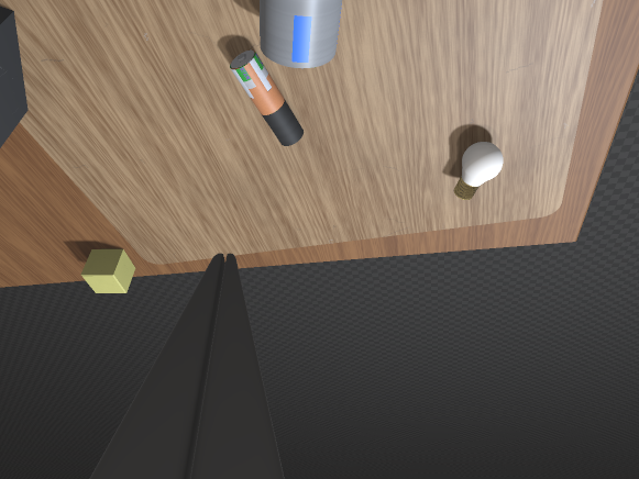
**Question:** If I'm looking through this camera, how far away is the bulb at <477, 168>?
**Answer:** roughly 9.8 inches

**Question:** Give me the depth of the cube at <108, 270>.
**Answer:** roughly 13.3 inches

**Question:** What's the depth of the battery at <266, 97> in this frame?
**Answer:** roughly 8.9 inches

